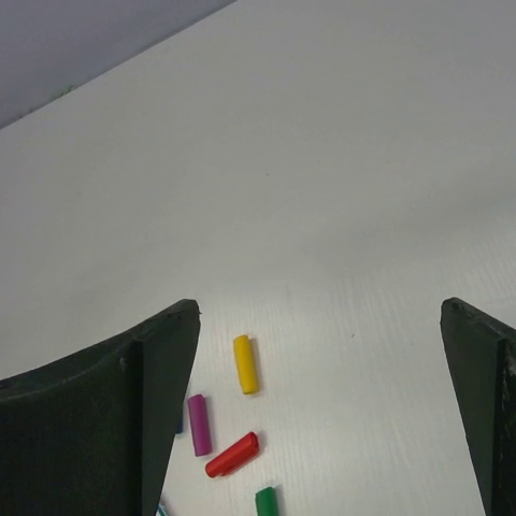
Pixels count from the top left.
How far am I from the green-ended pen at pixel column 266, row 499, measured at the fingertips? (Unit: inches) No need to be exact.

7 inches

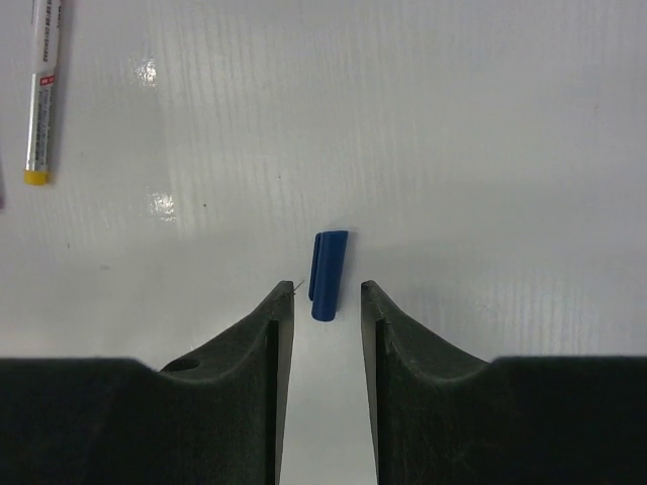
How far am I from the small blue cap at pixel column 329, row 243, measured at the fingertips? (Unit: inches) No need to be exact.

1 inch

